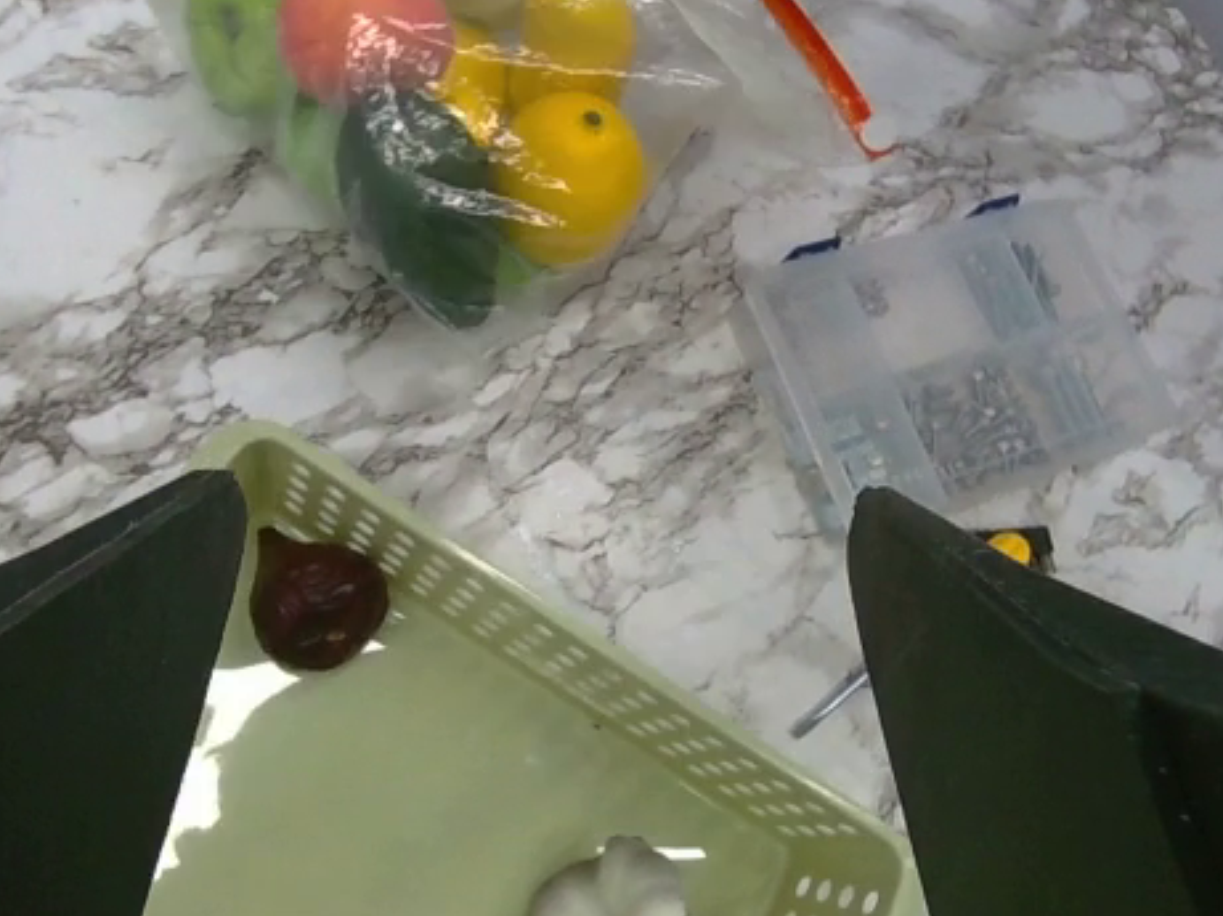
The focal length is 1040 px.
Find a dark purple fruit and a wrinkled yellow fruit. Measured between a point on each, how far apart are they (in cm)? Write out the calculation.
Dark purple fruit: at (322, 596), depth ≈ 37.6 cm
Wrinkled yellow fruit: at (569, 155), depth ≈ 41.2 cm
Difference in the image plane ≈ 18.9 cm
Depth difference = 41.2 − 37.6 = 3.6 cm
Distance = √(difference in the image plane² + depth difference²) = √(18.9² + 3.6²) = 19.2 cm
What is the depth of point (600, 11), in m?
0.419
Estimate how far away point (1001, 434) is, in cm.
53.1
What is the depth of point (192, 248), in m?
0.462
